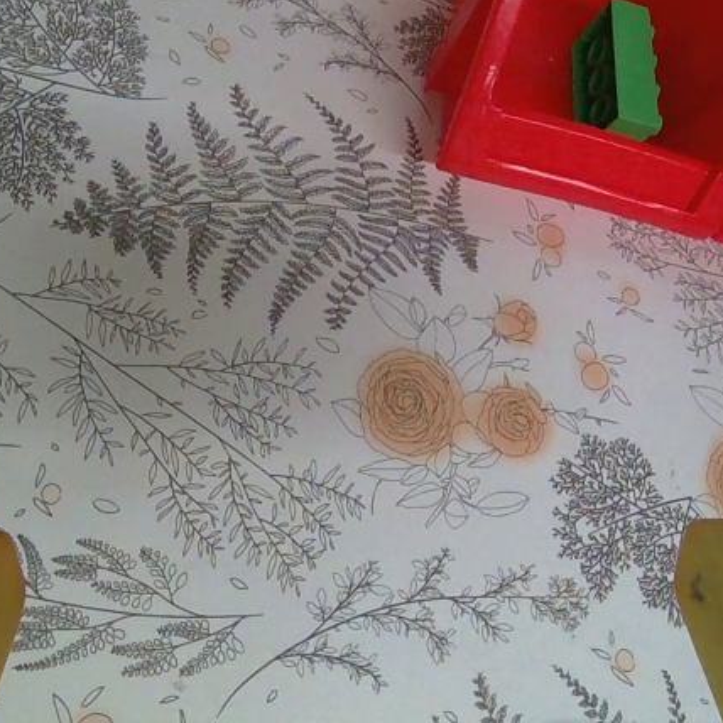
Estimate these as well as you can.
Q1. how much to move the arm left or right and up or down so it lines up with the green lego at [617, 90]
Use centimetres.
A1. 11.3 cm right, then 3.9 cm up.

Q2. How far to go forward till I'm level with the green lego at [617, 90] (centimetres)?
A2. About 21.2 cm.

